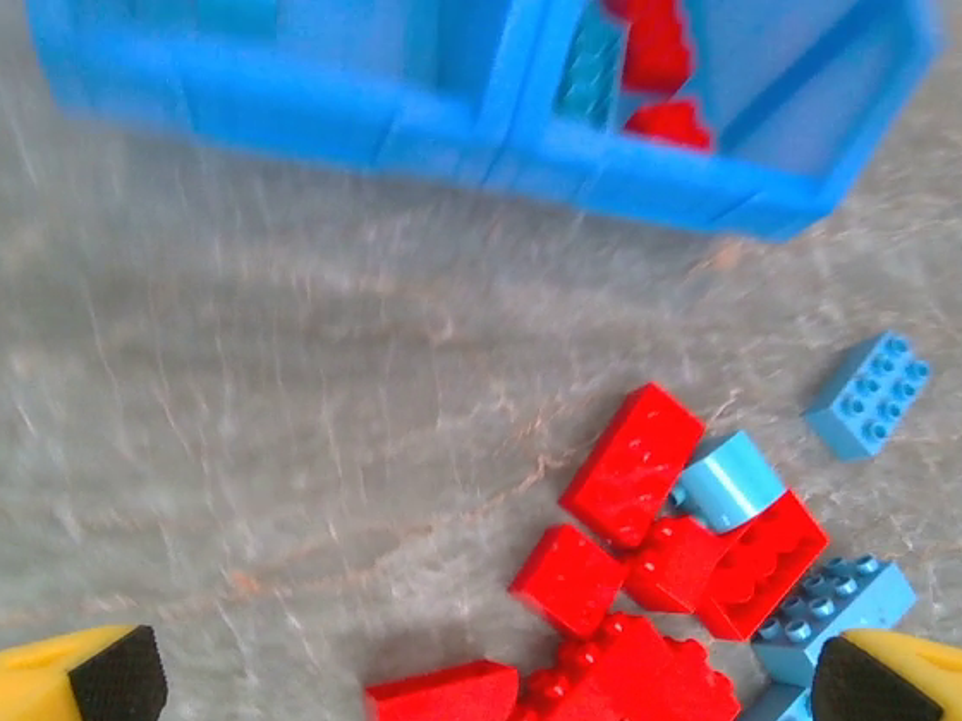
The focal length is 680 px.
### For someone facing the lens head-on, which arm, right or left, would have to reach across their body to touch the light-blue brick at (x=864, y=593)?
Right.

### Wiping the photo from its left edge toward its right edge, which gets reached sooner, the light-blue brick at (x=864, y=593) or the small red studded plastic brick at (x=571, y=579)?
The small red studded plastic brick.

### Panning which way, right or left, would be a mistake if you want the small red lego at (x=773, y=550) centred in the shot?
Left.

